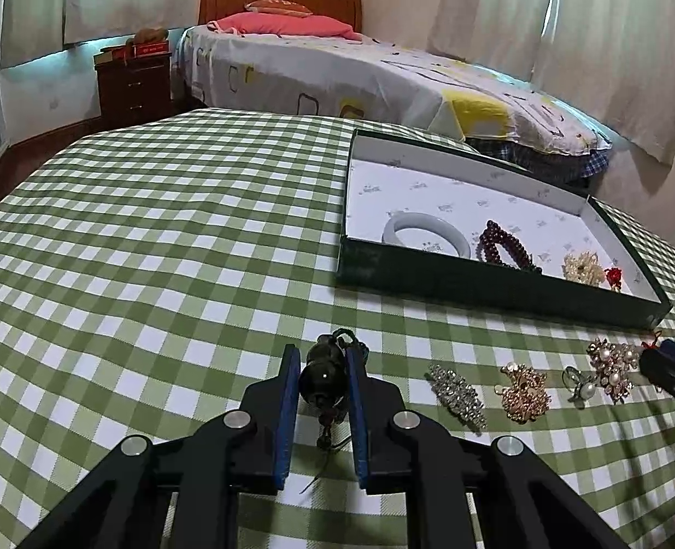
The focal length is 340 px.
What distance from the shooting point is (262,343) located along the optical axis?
16.9 centimetres

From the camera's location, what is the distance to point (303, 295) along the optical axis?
19.9 cm

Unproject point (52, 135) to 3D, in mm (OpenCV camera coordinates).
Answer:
(-1896, -936, 1498)

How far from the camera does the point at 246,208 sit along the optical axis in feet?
0.851

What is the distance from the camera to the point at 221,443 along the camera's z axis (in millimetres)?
63

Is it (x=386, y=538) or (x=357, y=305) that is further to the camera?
(x=357, y=305)

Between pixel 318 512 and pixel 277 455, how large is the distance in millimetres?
73

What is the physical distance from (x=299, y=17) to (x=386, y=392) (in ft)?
7.519

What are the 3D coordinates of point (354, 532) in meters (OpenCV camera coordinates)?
(0.008, 0.103, 0.105)

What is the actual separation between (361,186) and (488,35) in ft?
6.308

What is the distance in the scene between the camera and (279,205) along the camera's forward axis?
26.8cm

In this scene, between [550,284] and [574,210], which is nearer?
[550,284]

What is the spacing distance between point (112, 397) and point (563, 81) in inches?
78.92

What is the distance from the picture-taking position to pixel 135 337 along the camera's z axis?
0.155m

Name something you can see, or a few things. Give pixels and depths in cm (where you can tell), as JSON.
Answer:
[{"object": "gold brooch", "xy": [523, 392], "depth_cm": 15.8}, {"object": "cord", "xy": [324, 382]}, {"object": "silver brooch", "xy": [457, 396], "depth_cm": 15.5}]

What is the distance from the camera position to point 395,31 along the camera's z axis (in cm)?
205.8

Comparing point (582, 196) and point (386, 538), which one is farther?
point (582, 196)

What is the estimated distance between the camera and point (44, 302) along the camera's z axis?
15.5cm
